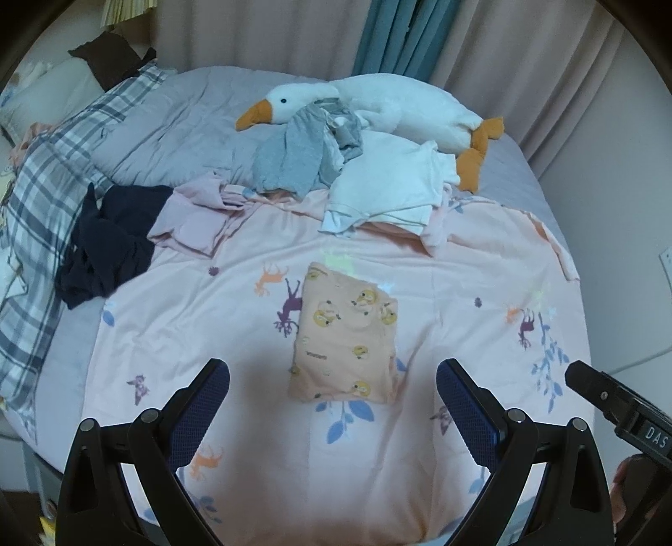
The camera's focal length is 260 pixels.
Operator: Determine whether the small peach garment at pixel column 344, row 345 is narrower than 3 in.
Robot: no
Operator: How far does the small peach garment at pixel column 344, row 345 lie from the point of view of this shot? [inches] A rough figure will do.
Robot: 18 in
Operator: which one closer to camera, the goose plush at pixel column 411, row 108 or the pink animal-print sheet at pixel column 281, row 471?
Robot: the pink animal-print sheet
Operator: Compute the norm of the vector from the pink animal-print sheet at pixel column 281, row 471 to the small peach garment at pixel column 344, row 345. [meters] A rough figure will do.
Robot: 0.26 m
